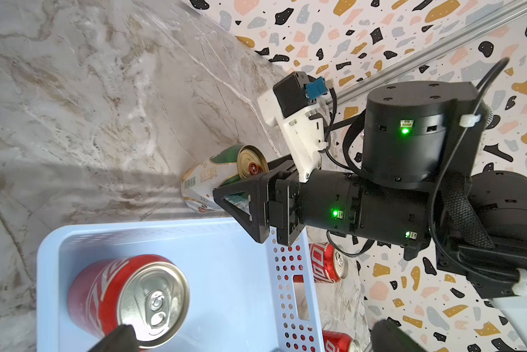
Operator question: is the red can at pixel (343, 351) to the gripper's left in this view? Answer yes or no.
No.
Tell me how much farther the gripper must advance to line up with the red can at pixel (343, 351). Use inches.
Roughly 6.8 inches.
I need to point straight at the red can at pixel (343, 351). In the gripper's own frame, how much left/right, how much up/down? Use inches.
5.5 inches to the right / 11.0 inches down.
